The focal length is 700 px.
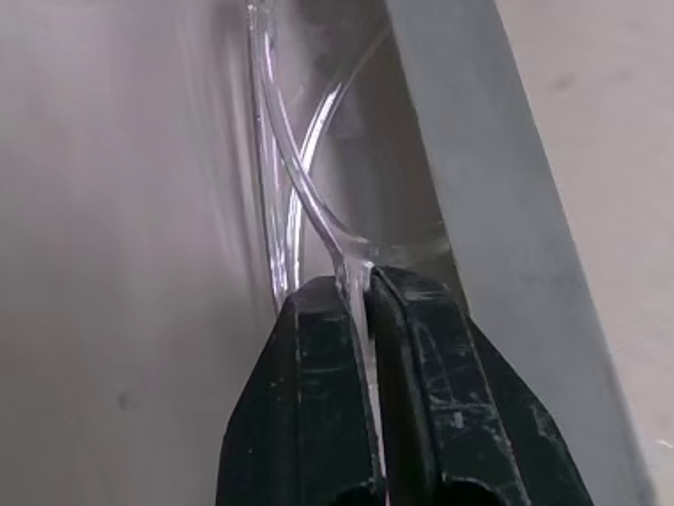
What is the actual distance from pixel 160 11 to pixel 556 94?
0.266 feet

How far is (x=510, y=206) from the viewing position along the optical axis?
0.359 feet

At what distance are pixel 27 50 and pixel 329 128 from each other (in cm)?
6.1

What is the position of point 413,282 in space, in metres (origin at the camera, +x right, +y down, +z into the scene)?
(0.010, 0.004, 0.091)

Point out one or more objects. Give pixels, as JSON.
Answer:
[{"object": "glasses", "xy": [306, 124]}]

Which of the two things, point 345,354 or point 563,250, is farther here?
point 563,250

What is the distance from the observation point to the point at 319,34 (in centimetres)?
12.8

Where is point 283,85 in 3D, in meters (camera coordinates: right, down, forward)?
(-0.010, -0.031, 0.128)

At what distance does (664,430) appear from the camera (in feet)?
0.418

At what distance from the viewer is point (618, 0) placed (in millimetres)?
136

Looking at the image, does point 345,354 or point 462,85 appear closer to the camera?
point 345,354

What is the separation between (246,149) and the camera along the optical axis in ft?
0.422

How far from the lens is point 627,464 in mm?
99

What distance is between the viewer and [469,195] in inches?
4.30

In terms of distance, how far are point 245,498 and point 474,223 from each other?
60mm

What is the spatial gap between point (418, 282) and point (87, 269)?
0.064 metres

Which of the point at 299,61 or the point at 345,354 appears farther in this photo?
the point at 299,61

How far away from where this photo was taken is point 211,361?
125 mm
